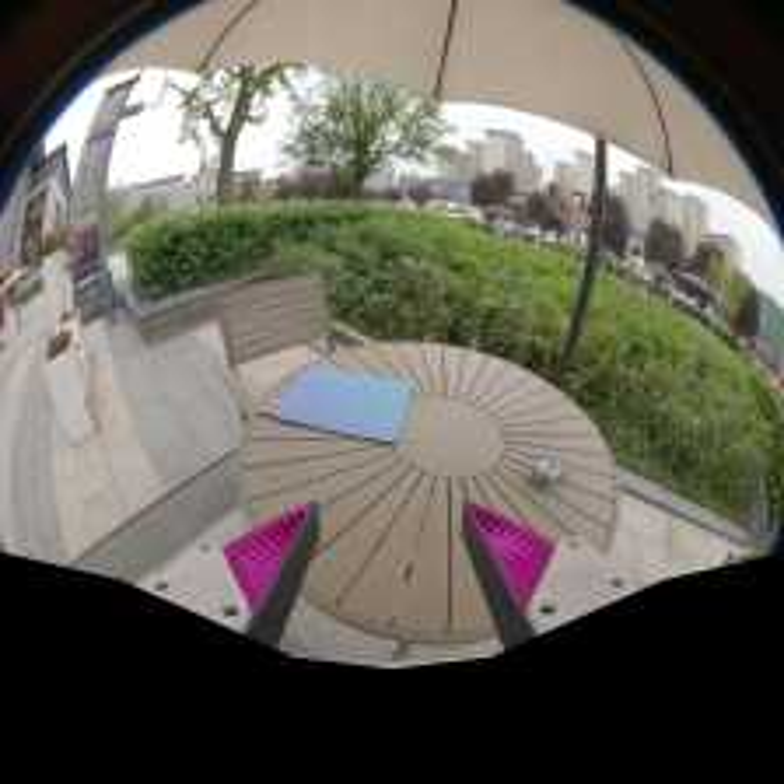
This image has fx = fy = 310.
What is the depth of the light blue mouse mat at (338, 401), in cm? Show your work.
Actual size: about 25.0 cm
Opposite edges: (292, 392), (402, 414)
Size in the image = sqrt((402 - 292)^2 + (414 - 392)^2) = 112 px
Distance = focal length * actual size / size in the image = 310 * 25.0 / 112 = 69.2 cm
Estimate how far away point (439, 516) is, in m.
0.446
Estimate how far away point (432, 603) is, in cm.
32.6
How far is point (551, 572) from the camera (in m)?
0.081
